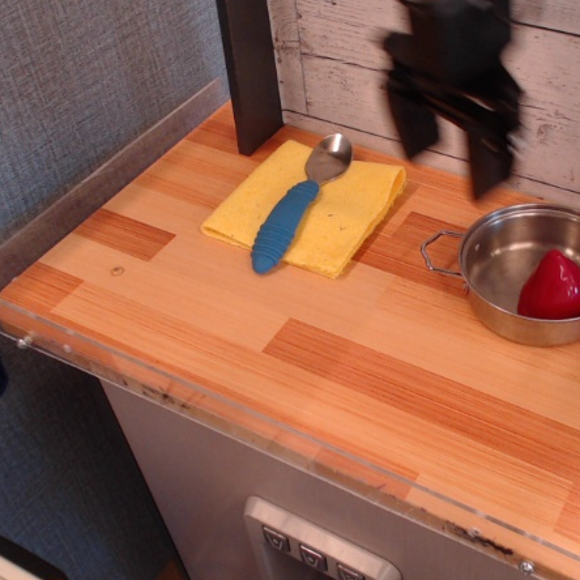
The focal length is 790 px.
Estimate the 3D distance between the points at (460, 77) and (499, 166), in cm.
5.3
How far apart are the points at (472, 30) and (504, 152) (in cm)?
6.5
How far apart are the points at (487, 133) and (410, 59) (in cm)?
6.1
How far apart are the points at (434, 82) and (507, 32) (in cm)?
4.4
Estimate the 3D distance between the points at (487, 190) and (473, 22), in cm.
8.3
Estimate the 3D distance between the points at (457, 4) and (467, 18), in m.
0.010
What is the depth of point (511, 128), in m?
0.377
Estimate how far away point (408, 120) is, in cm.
43.6
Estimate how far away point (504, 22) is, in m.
0.386
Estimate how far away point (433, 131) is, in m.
0.452
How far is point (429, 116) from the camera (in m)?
0.445
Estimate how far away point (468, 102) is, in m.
0.400
